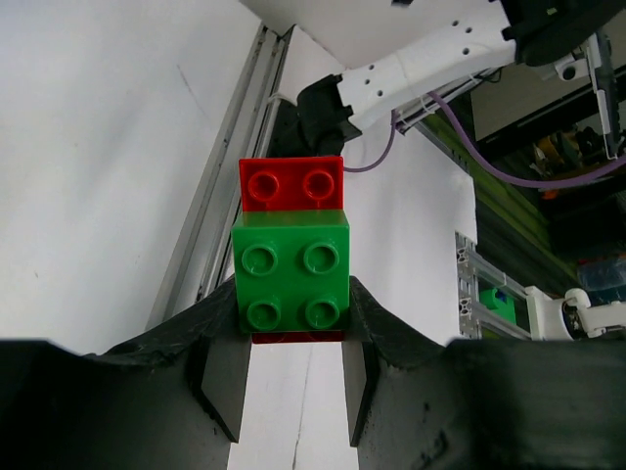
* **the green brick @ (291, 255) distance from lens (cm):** 10.8
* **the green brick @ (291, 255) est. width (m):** 0.032
